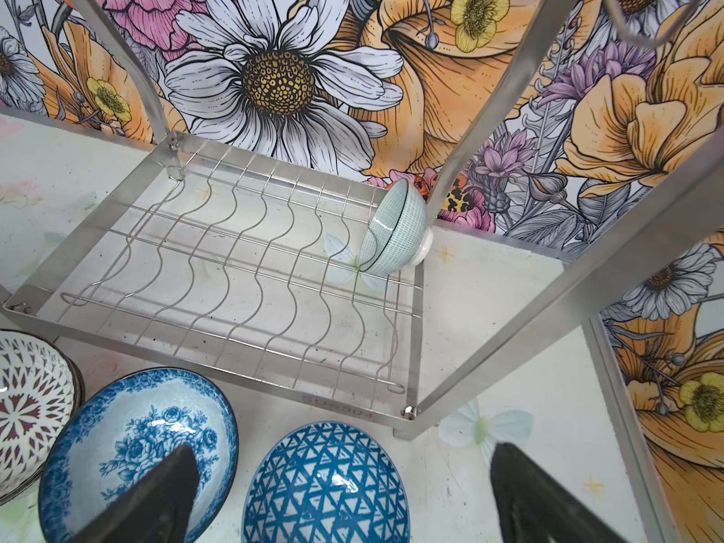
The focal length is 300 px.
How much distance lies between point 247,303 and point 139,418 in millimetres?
153

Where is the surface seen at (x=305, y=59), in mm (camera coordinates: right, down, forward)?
(-76, -255, 403)

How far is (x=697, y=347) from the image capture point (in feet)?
1.301

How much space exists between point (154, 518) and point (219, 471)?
0.189 meters

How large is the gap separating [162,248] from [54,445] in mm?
248

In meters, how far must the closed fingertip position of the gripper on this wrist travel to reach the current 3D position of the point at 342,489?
0.185

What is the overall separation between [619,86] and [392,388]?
16.79 inches

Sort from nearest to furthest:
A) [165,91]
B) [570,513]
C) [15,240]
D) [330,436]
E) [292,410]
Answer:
[570,513], [330,436], [292,410], [15,240], [165,91]

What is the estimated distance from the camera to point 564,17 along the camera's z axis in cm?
22.3

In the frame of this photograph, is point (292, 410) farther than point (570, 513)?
Yes

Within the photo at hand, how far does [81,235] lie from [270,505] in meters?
0.311

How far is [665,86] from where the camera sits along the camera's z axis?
0.384 metres

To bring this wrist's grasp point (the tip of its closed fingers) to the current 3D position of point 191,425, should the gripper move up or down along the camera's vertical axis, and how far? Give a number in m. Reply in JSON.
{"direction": "down", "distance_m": 0.067}

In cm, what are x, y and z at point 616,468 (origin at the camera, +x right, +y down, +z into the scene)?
(27.9, 20.3, 34.1)

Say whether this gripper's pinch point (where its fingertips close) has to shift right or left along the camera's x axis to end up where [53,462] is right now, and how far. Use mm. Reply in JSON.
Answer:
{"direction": "left", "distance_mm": 192}

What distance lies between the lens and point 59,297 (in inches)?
12.47

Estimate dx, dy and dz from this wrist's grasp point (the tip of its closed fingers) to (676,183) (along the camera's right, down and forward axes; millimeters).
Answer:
(101, -80, 8)

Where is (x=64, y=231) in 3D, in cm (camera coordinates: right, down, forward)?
(-38.0, -4.8, 36.7)

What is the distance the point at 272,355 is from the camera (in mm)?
330

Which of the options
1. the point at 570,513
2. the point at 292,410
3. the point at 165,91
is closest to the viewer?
the point at 570,513

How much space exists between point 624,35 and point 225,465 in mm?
552

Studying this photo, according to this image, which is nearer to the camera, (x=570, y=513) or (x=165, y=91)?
(x=570, y=513)

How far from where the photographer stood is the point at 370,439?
0.236 metres

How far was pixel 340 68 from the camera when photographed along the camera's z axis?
40.4cm

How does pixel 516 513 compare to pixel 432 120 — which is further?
pixel 432 120

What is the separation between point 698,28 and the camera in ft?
1.136

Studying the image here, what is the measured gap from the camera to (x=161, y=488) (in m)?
0.070
